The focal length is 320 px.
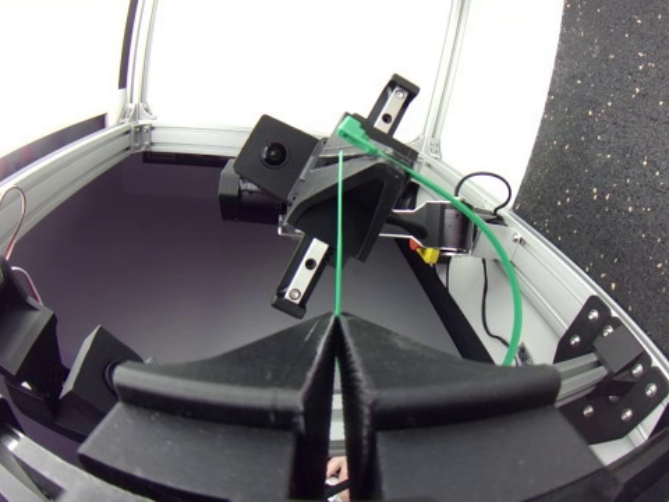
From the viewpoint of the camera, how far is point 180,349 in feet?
4.40

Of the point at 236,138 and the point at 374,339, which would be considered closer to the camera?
the point at 374,339

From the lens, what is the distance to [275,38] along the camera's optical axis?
60.7 centimetres

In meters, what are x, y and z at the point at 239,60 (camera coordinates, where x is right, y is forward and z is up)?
(-0.227, 0.622, 0.442)

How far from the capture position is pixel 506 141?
0.48 metres

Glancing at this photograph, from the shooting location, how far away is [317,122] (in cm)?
72.8

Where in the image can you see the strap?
(339, 240)

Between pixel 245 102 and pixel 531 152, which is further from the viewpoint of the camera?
pixel 245 102

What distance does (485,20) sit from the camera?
0.50 m

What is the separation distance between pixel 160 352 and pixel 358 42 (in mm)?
1474

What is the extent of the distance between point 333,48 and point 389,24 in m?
0.15

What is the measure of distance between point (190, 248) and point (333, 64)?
174.6cm

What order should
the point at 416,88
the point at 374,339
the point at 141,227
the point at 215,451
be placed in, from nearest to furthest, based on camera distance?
the point at 215,451
the point at 374,339
the point at 416,88
the point at 141,227

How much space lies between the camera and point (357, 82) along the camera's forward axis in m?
0.69

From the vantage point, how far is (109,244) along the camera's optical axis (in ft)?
5.89

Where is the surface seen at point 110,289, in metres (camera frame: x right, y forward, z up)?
(-1.290, 1.492, -0.237)

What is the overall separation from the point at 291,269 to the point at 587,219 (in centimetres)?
36.9

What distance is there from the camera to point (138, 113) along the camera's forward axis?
0.61 metres
